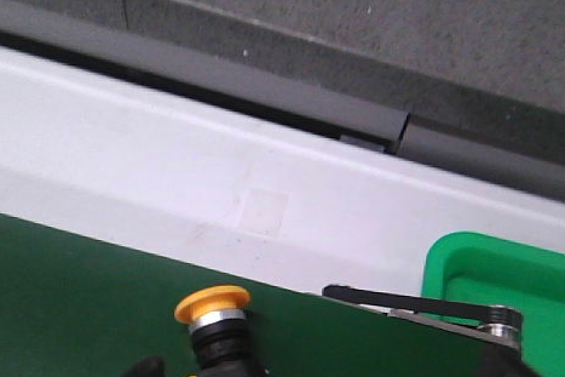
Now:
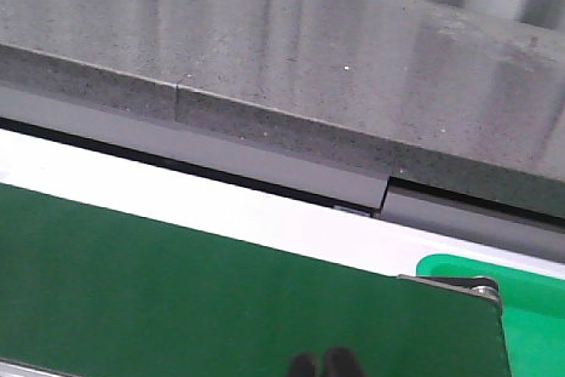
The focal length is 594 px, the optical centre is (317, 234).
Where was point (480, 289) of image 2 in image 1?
[498, 328]
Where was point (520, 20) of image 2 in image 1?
out of view
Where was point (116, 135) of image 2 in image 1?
[59, 40]
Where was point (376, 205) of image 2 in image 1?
[393, 137]
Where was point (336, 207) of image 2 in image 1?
[343, 139]
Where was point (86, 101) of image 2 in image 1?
out of view
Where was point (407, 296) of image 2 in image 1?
[399, 348]
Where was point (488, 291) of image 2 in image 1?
[506, 332]
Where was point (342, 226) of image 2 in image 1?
[347, 169]
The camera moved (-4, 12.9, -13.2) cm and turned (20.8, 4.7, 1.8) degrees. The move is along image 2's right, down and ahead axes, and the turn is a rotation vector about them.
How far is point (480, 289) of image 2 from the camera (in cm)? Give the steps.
Same point in image 1: (498, 328)
Lens distortion: small
Without the rotation = (498, 328) rotated by (-20.8, -4.7, -1.8) degrees = (473, 563)
Disparity in y = 563 - 289 = 274 px
Pixels from centre = 563 - 234 = 329 px
Depth = (focal length * move down - pixels from centre * move ahead) / disparity = (594 * 12.9 - 329 * (-13.2)) / 274 = (7662.6 - (-4342.8)) / 274 = 12005.4 / 274 = 43.8 cm
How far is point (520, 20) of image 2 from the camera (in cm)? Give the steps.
Same point in image 1: out of view, so can't triangulate
Depth by eye: about 106.8 cm
